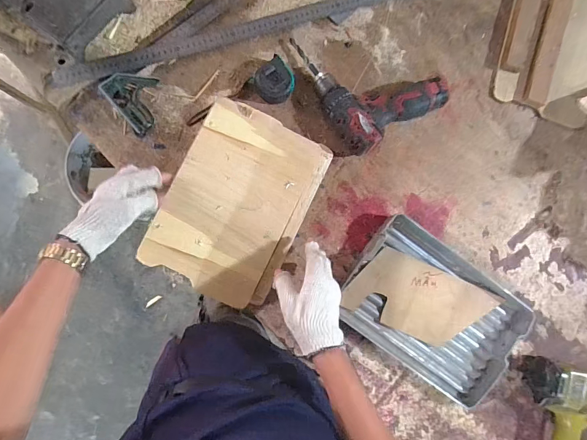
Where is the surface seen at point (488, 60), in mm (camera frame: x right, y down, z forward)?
(355, -290, 646)

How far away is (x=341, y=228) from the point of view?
60.0cm

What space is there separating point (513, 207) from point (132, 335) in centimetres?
120.9

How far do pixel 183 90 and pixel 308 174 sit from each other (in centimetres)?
24.6

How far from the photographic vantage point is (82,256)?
43.1 centimetres

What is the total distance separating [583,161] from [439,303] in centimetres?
38.2

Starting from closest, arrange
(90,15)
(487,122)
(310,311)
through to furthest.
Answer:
(310,311), (90,15), (487,122)

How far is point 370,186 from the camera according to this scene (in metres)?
0.609

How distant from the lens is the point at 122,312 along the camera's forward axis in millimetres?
1225

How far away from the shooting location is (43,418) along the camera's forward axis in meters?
1.168

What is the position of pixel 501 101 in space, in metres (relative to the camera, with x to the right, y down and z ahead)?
(0.378, -0.215, 0.645)

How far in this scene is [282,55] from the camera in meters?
0.603

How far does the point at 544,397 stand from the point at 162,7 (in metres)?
0.883

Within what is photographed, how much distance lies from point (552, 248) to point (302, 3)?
24.40 inches

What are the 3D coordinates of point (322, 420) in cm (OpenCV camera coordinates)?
(3.1, 21.7, 38.3)

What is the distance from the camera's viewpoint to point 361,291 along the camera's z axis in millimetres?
584

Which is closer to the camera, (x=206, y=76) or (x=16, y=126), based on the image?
(x=206, y=76)

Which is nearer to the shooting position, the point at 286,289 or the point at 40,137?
the point at 286,289

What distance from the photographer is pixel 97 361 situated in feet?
3.970

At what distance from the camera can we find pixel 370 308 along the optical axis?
0.587 m

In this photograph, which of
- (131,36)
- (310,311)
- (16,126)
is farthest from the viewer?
(16,126)

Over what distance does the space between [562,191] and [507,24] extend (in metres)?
0.320

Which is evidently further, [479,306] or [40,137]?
[40,137]
